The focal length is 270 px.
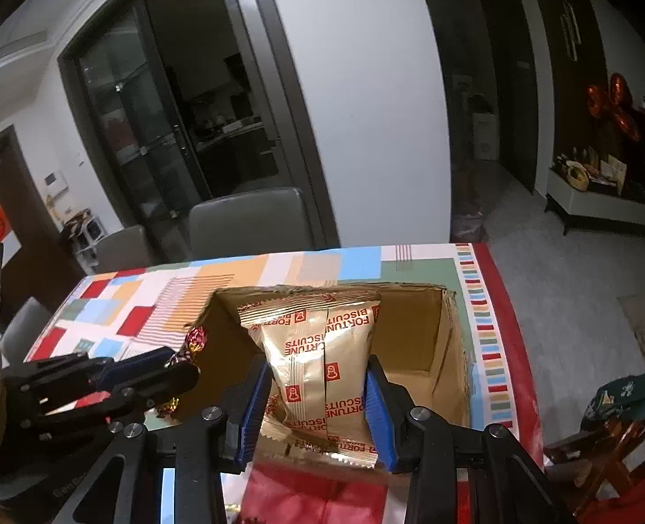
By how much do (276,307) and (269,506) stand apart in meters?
0.258

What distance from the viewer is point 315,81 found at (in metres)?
0.980

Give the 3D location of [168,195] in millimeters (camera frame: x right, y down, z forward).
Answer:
(-1029, -471, 1601)

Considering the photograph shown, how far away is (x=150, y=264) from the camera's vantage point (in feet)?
2.485

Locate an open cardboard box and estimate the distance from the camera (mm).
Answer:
(453, 337), 182 mm

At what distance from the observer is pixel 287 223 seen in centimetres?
62.7

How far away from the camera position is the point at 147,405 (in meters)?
0.100

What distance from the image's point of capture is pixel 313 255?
557 millimetres

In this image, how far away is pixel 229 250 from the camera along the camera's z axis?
68.8cm

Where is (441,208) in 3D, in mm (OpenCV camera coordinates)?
(585, -272, 1251)

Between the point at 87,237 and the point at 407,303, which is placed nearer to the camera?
the point at 407,303

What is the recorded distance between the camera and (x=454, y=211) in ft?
4.915

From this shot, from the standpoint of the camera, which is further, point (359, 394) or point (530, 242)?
point (530, 242)

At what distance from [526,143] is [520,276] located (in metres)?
1.629

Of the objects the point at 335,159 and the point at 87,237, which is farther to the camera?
the point at 87,237

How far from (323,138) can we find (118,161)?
148.9 cm

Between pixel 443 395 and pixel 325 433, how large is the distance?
0.154 meters

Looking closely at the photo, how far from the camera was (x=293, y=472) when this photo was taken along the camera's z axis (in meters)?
0.236
